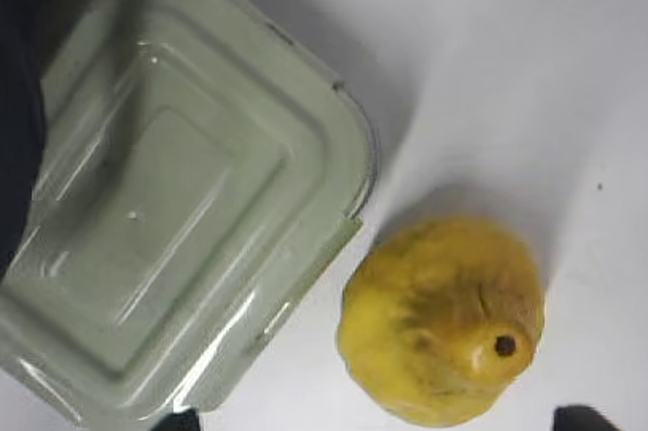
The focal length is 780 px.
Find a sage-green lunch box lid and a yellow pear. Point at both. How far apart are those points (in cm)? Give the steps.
Sage-green lunch box lid: pixel (206, 183), depth ≈ 25.1 cm
Yellow pear: pixel (443, 307), depth ≈ 24.5 cm
Offset across the image ≈ 8.6 cm
Depth offset = 25.1 - 24.5 = 0.6 cm
Straight-line distance = sqrt(offset across the image^2 + depth offset^2) = sqrt(8.6^2 + 0.6^2) = 8.6 cm
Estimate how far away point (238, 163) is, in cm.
25.0
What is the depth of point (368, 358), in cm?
26.7
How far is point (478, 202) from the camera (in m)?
0.309
